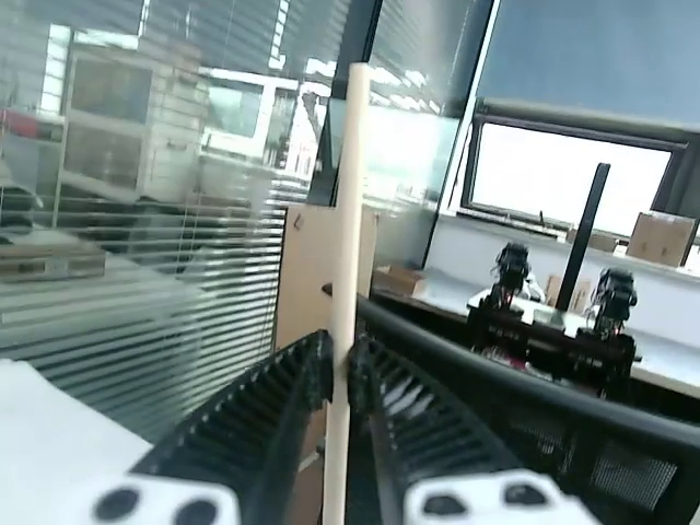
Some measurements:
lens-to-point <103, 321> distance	798mm
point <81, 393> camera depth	788mm
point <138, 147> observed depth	778mm
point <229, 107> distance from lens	911mm
